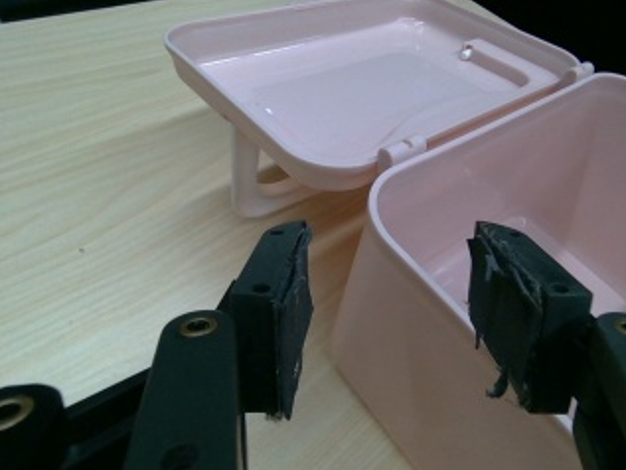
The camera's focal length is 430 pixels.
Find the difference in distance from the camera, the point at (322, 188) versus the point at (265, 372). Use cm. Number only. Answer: 10.4
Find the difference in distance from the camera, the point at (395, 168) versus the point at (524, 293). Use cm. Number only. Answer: 8.4
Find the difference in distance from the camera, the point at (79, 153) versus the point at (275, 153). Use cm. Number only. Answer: 13.2
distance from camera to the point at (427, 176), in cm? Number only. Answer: 18.3
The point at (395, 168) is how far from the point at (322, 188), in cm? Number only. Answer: 3.4
